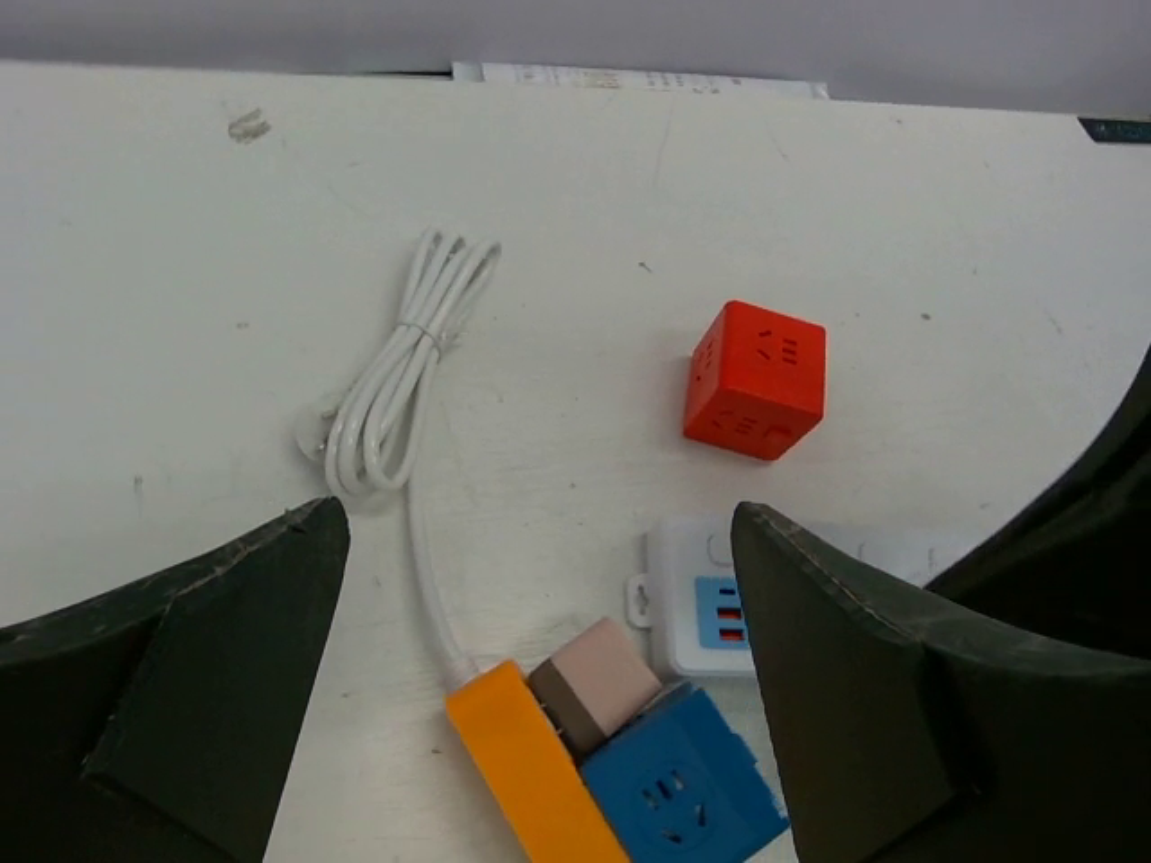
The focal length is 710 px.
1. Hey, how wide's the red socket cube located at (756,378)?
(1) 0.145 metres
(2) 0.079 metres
(2) 0.079 metres
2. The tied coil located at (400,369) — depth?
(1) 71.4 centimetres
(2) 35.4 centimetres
(2) 35.4 centimetres
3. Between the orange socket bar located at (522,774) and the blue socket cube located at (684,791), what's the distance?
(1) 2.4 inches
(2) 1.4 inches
(1) 2.4 inches
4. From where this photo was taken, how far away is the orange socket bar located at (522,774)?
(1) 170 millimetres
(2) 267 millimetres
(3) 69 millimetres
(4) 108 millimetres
(2) 267 millimetres
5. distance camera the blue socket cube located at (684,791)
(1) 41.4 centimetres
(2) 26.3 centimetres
(2) 26.3 centimetres
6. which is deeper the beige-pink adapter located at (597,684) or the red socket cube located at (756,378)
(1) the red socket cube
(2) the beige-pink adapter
(1) the red socket cube
